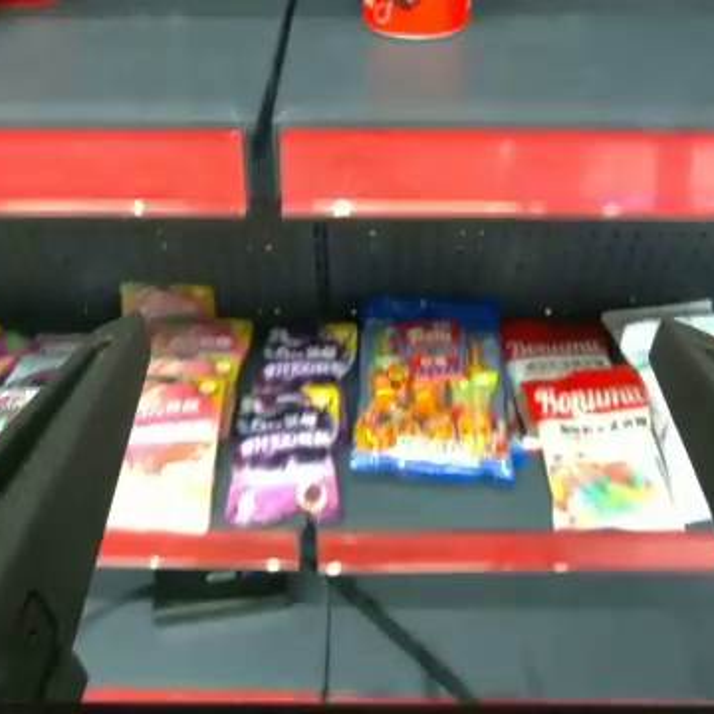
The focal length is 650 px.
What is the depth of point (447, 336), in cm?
73.0
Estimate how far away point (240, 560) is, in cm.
63.3
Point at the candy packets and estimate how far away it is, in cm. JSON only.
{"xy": [415, 387], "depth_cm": 68.6}
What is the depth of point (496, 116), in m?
0.31
